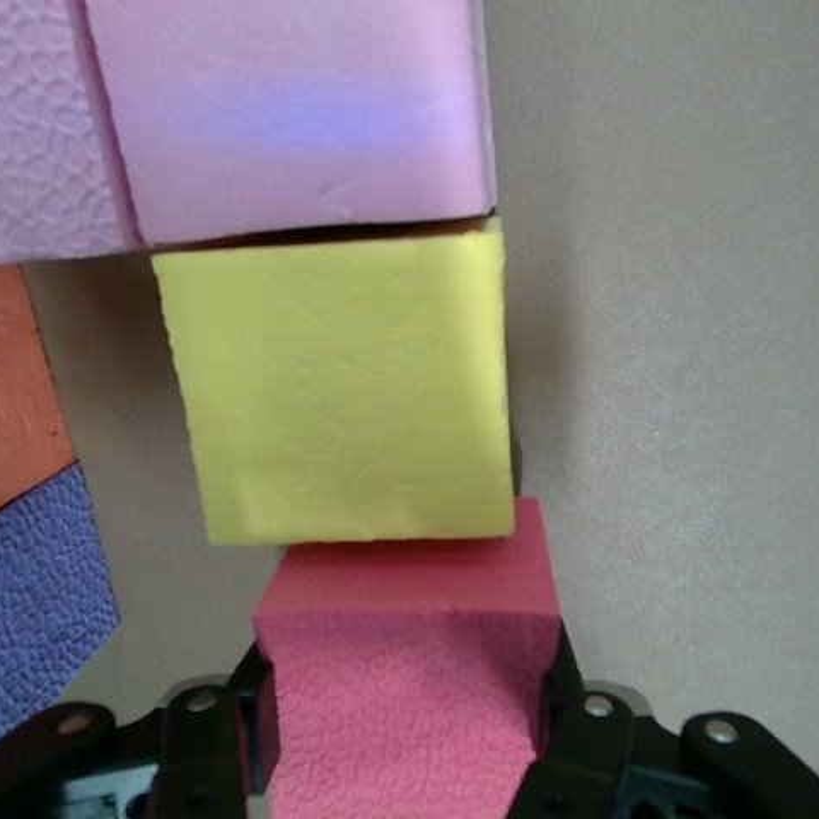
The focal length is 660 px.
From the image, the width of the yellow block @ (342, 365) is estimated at 0.061 meters.
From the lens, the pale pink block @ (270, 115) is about 0.106 meters away.
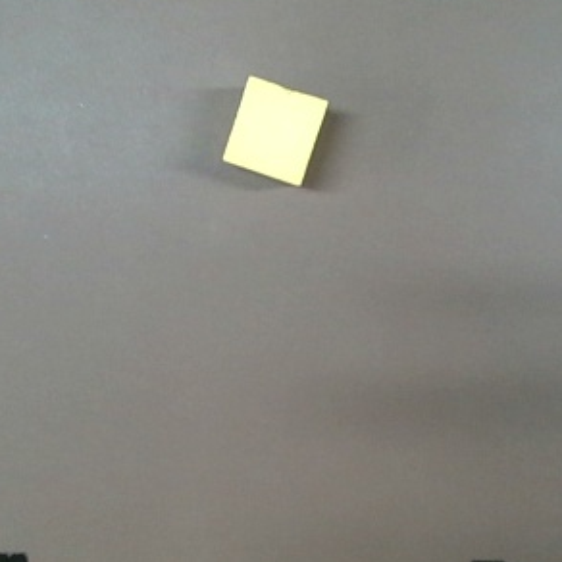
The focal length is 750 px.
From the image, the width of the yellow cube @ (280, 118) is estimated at 0.059 meters.
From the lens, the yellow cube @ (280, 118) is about 0.529 meters away.
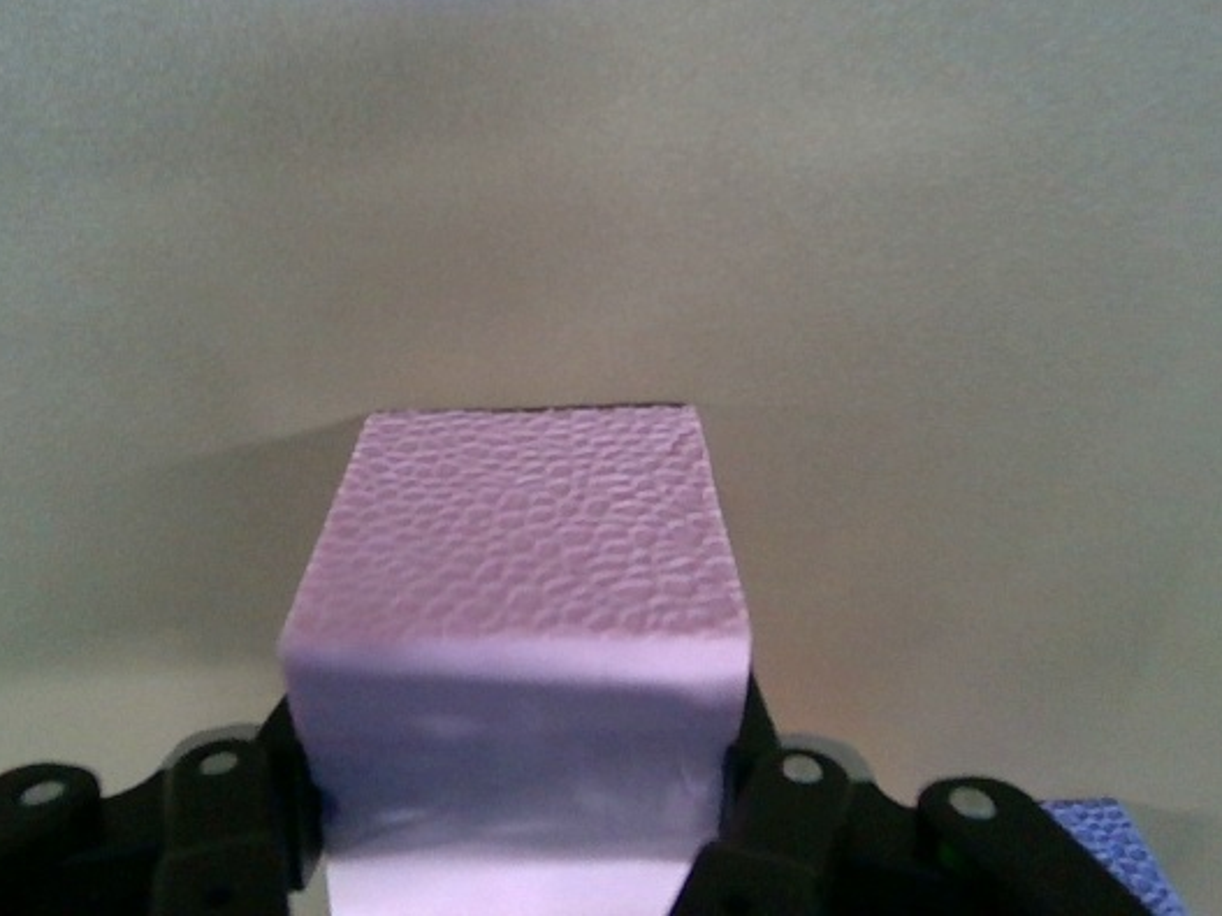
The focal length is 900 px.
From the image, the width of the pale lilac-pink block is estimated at 0.059 meters.
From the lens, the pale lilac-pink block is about 0.114 meters away.
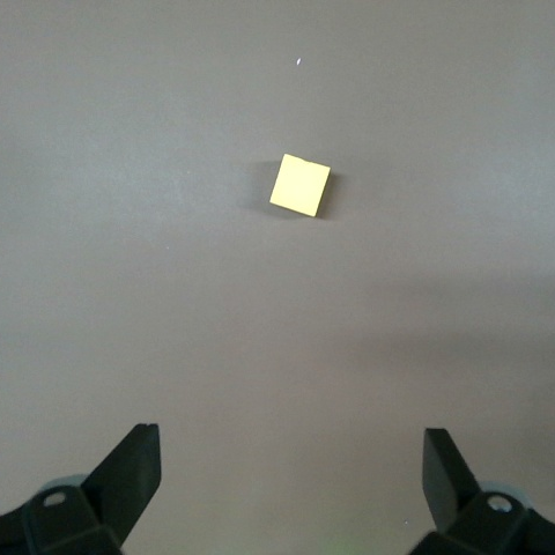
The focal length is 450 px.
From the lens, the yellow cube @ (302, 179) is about 0.554 meters away.
